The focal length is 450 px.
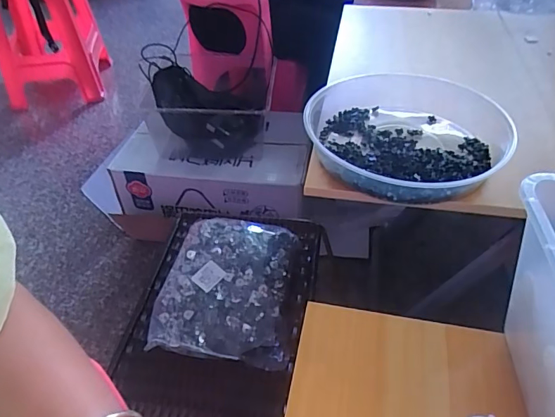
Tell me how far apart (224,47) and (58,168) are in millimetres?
768

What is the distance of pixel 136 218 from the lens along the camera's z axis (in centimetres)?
115.0

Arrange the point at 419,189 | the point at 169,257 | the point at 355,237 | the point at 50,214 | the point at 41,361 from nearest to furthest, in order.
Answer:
1. the point at 41,361
2. the point at 419,189
3. the point at 169,257
4. the point at 355,237
5. the point at 50,214

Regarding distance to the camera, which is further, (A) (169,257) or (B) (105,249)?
(B) (105,249)

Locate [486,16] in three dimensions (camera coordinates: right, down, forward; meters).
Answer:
(0.512, -0.470, 1.095)

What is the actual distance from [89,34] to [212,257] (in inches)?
96.55

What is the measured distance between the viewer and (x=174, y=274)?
643mm

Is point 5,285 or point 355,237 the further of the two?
point 355,237

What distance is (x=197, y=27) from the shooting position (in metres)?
1.503

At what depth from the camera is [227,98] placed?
4.042 ft

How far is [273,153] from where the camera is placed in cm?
111.7

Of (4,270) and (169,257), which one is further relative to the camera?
(169,257)

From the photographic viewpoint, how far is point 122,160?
45.17 inches

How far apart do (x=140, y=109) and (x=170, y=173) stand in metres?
1.010

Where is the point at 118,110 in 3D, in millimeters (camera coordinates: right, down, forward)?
(-725, -447, 2038)

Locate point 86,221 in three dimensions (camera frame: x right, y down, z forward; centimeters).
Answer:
(-56.5, 3.9, 132.6)

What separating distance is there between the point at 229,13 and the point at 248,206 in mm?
662

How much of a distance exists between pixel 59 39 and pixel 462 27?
205.7 centimetres

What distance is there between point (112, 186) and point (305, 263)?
708 mm

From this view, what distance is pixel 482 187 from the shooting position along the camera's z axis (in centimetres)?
51.0

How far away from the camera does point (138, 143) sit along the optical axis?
119.5cm

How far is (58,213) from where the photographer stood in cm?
141.4

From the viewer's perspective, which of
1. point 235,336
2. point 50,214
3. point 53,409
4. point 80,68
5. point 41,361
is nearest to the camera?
point 53,409
